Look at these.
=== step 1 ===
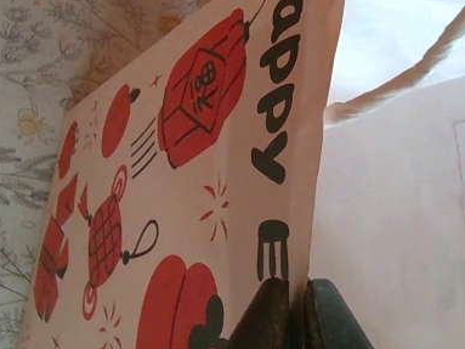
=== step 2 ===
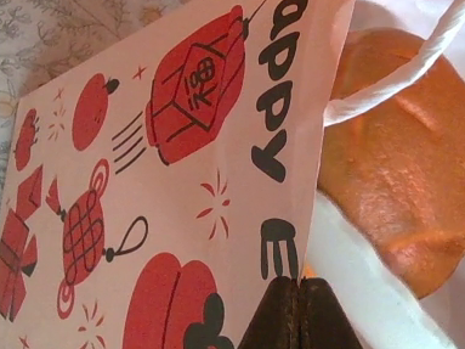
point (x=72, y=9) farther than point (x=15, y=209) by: 6.7 cm.
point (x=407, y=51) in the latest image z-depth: 13.9 cm.
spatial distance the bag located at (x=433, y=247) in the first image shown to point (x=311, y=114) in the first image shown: 15.8 cm.
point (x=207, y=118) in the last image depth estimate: 15.0 cm.
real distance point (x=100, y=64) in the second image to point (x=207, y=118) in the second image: 10.4 cm.
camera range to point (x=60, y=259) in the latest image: 22.1 cm.
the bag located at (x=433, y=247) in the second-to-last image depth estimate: 22.7 cm.
